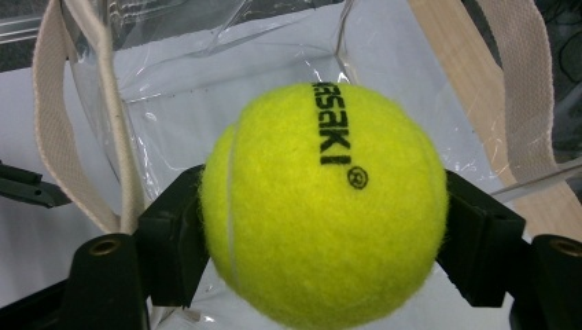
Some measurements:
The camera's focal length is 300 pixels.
Which of these two is further from the camera: the surface at [515, 112], the surface at [250, 54]?
Answer:
surface at [250, 54]
What is the distance between the camera and the surface at [529, 230]? In centimetres, please. Digits only.
Answer:
32.0
Please tell me the depth of the surface at [332, 292] as seen from the camera. In centimetres, please. Digits only.
Answer:
6.1
